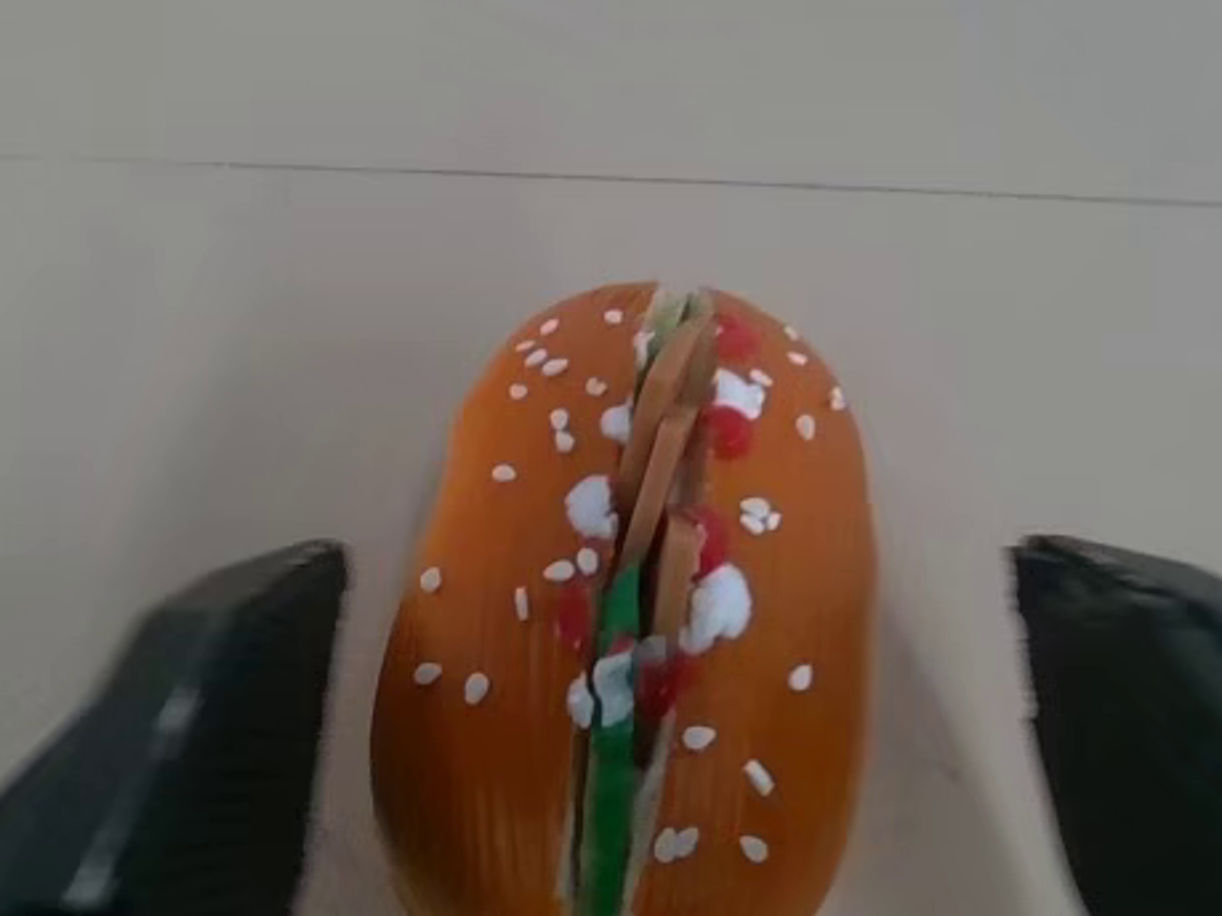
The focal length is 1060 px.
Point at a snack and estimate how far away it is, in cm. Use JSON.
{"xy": [624, 688], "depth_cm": 8.8}
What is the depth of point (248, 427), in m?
0.145
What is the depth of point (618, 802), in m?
0.085
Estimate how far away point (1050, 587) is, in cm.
9.6
